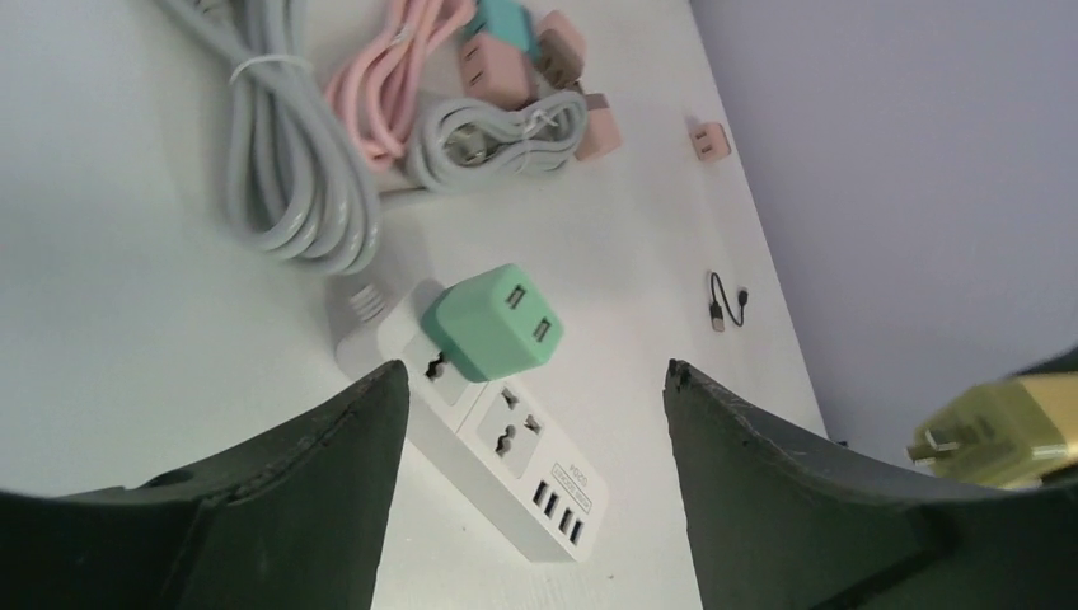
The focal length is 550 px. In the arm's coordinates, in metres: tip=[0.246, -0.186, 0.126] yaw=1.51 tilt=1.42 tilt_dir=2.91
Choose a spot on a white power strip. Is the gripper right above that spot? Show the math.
White power strip: pixel (484, 431)
Going straight down, the gripper lands at: (329, 438)
Error right in the picture ≈ 0.058 m
Error up in the picture ≈ 0.009 m
Picture right, in the arm's axes = (cos(yaw), sin(yaw)) = (cos(1.51), sin(1.51)) = (0.061, 0.998)
Picture up, in the arm's axes = (-sin(yaw), cos(yaw)) = (-0.998, 0.061)
Move = error right × picture right + error up × picture up = 0.058 × (0.061, 0.998) + 0.009 × (-0.998, 0.061) = (-0.005, 0.058) m
Goal = tip + move = (0.246, -0.186) + (-0.005, 0.058) = (0.241, -0.128) m
Distance to move = √((-0.005)² + 0.058²) = 0.058 m
Lined up (within 0.02 m)? 0.058 ≥ 0.02, so no
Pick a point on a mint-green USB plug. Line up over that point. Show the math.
Mint-green USB plug: pixel (492, 323)
Going straight down, the gripper lands at: (329, 438)
Error right in the picture ≈ 0.024 m
Error up in the picture ≈ 0.038 m
Picture right, in the arm's axes = (cos(yaw), sin(yaw)) = (cos(1.51), sin(1.51)) = (0.061, 0.998)
Picture up, in the arm's axes = (-sin(yaw), cos(yaw)) = (-0.998, 0.061)
Move = error right × picture right + error up × picture up = 0.024 × (0.061, 0.998) + 0.038 × (-0.998, 0.061) = (-0.036, 0.026) m
Goal = tip + move = (0.246, -0.186) + (-0.036, 0.026) = (0.210, -0.160) m
Distance to move = √((-0.036)² + 0.026²) = 0.044 m
Already lined up (within 0.02 m)? 0.044 ≥ 0.02, so no
